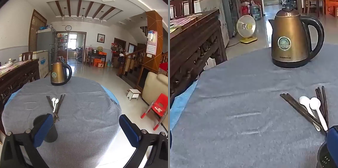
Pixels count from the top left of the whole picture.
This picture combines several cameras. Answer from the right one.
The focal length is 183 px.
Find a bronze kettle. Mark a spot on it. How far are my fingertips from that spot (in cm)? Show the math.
Where the fingertips would meet: at (247, 122), depth ≈ 13.1 cm
Bronze kettle: at (293, 37), depth ≈ 64.9 cm
Ahead = object depth - fingertip depth = 64.9 - 13.1 = 51.8 cm
Right of the fingertips ≈ 16.7 cm
Down from the fingertips ≈ -17.2 cm
Straight-line distance = sqrt(ahead^2 + right^2 + down^2) = sqrt(51.8^2 + 16.7^2 + (-17.2)^2) = 57.1 cm
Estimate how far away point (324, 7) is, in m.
4.022
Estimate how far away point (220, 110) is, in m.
0.529
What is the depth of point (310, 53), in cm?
69.2
